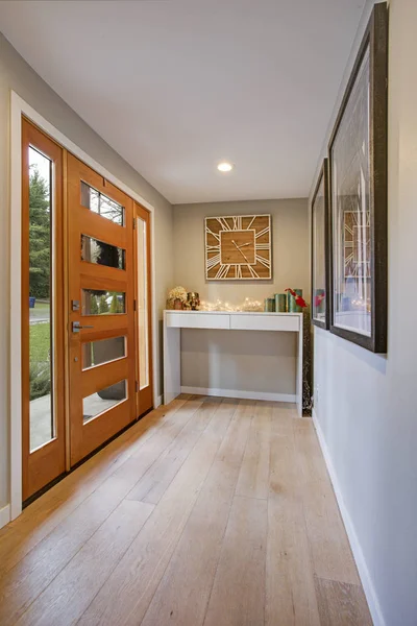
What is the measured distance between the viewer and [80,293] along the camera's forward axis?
2.28 m

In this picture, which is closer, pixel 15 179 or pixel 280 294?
pixel 15 179

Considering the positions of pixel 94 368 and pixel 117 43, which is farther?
pixel 94 368

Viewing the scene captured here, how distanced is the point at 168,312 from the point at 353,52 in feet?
8.79

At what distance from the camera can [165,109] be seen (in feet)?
6.91

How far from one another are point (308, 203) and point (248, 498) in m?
3.13

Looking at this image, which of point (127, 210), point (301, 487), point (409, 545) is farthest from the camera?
point (127, 210)

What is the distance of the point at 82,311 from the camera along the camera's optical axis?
231cm

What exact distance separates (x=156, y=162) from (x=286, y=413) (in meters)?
2.73

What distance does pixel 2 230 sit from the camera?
5.18ft

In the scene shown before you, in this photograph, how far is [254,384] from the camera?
3.88 metres

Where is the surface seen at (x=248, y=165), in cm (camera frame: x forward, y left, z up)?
(295, -36, 133)

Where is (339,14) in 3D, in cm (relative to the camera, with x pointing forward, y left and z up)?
(142, -57, 131)

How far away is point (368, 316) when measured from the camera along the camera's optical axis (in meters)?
1.21

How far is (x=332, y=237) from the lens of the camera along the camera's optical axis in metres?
2.02

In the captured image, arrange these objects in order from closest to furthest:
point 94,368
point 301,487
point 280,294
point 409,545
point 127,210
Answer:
point 409,545
point 301,487
point 94,368
point 127,210
point 280,294

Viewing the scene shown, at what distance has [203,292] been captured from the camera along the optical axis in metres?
4.06

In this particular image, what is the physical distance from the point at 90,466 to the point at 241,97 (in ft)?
8.49

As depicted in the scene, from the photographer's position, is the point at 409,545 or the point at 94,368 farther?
the point at 94,368

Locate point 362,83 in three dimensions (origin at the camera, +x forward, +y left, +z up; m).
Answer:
(1.30, -0.61, 0.91)

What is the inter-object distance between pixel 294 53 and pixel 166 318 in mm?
2595

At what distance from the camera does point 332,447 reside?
83.1 inches

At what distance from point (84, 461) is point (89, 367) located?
65 centimetres
